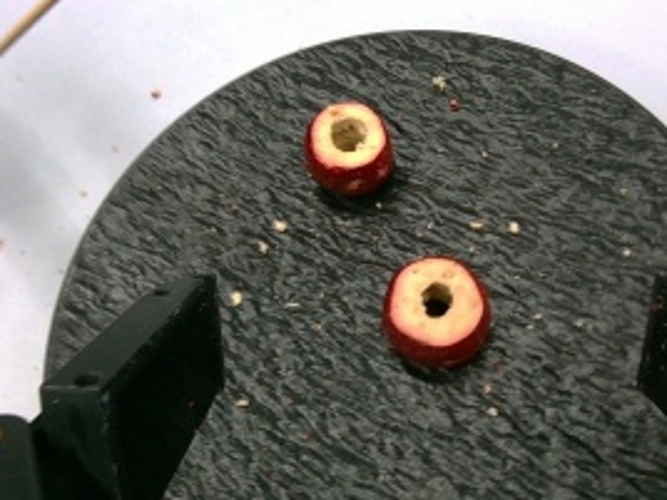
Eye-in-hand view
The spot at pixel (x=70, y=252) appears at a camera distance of 0.225 m.
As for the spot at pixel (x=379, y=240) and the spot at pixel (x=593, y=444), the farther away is the spot at pixel (x=379, y=240).
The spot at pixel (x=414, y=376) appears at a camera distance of 0.158 m.
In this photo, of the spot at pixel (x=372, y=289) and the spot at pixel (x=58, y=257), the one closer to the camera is the spot at pixel (x=372, y=289).
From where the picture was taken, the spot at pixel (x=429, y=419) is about 0.151 m away.
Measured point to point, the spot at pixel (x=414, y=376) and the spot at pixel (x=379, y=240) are 0.048 m apart.
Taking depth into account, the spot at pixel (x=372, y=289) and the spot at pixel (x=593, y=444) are 0.078 m apart.
